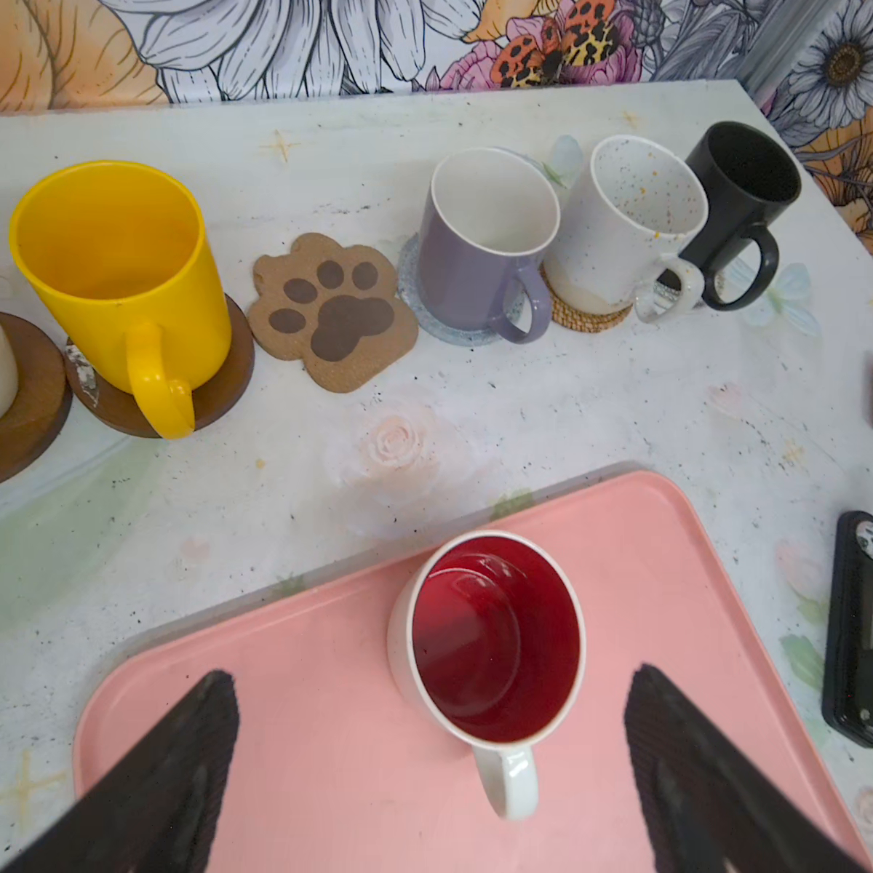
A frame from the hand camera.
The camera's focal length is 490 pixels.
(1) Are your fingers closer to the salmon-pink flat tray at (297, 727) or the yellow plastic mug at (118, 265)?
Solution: the salmon-pink flat tray
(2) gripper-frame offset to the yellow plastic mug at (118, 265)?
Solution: left: 182 mm, up: 35 mm, forward: 238 mm
